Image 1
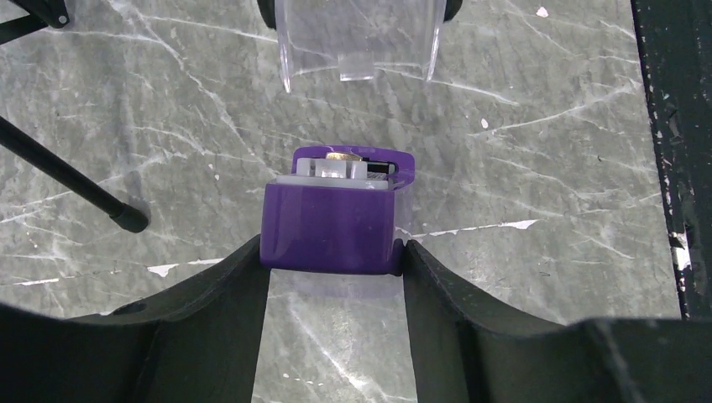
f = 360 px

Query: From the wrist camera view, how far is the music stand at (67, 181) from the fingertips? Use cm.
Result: about 21.3 centimetres
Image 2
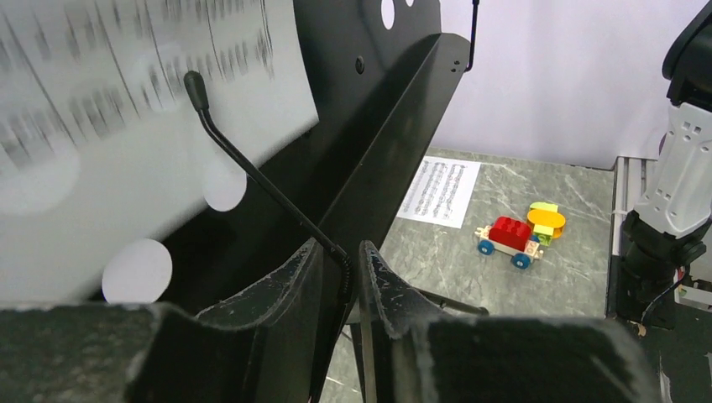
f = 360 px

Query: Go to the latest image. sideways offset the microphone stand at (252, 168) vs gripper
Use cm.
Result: 3.3 centimetres to the left
